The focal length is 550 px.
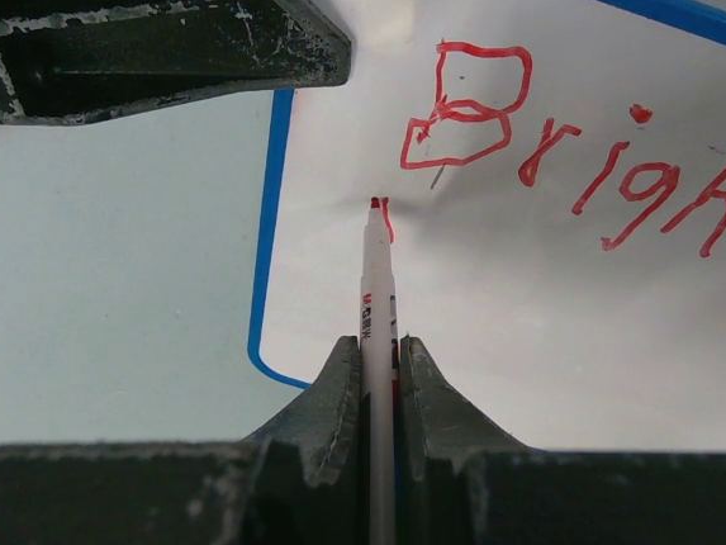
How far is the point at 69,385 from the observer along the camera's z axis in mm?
282

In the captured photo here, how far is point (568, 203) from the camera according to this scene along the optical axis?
0.532 ft

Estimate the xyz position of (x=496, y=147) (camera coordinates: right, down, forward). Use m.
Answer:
(0.038, -0.035, 0.154)

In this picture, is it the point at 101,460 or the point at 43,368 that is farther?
the point at 43,368

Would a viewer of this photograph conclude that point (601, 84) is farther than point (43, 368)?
No

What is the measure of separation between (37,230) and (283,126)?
0.618 ft

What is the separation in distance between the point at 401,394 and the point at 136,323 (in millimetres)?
222

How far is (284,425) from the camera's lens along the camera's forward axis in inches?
3.37

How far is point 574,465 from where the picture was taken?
0.109 feet

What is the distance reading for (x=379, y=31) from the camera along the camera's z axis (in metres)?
0.138

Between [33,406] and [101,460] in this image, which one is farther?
[33,406]

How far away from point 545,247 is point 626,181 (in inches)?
1.30

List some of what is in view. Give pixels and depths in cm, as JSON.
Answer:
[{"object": "slim red-tipped marker", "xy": [380, 283], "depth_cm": 14.7}, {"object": "pale green table", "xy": [72, 259], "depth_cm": 28.4}, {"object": "small rectangular white whiteboard", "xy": [606, 360], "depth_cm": 20.9}]

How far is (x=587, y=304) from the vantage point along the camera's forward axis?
0.191 metres

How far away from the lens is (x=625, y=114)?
5.51 inches

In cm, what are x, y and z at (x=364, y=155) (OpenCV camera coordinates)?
(0.1, -3.5, 16.5)

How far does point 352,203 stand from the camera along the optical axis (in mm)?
179

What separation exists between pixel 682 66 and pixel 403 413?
10.9 centimetres
